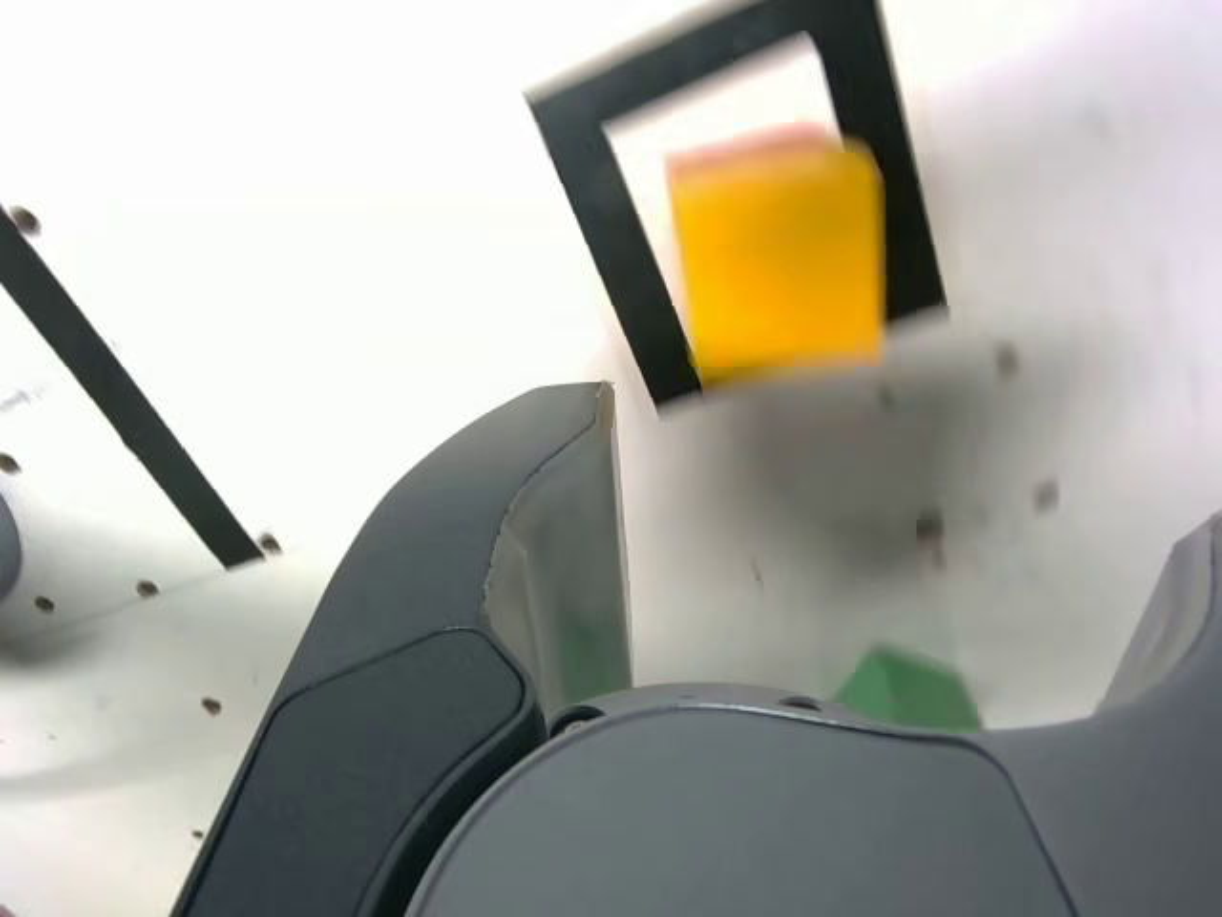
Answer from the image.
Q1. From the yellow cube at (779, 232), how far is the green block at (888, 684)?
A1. 0.184m.

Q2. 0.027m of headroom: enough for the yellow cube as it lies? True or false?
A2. False.

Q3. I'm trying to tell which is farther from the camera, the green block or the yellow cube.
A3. The green block.

